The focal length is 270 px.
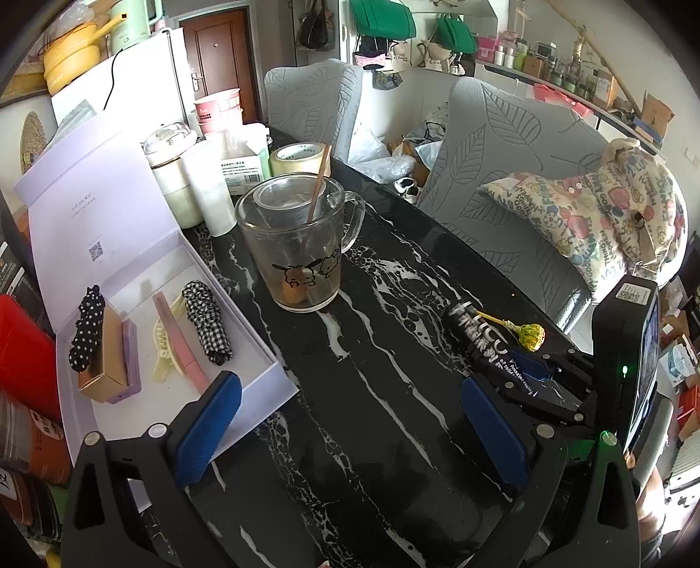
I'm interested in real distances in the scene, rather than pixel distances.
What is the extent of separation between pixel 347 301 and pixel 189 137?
31.2cm

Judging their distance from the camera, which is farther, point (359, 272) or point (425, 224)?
point (425, 224)

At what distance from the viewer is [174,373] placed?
0.214m

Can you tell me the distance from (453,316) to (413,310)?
0.140 ft

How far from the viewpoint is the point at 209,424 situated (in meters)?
0.078

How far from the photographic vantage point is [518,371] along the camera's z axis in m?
0.193

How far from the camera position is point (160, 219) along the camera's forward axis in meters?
0.254

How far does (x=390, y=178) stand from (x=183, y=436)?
183.8 cm

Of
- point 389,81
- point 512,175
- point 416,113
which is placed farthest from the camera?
point 416,113

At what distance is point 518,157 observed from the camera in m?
0.356

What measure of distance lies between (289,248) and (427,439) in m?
0.180

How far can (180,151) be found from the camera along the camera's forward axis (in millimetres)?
269

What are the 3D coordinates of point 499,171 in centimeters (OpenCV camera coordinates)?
(27.2, -22.5, 39.0)

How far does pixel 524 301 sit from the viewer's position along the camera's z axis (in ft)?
0.868

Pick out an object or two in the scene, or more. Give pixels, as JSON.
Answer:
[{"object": "white tray", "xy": [175, 410]}]

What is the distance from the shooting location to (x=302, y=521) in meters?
0.144

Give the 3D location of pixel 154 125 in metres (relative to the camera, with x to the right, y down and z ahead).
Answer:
(-0.652, -0.574, 0.586)
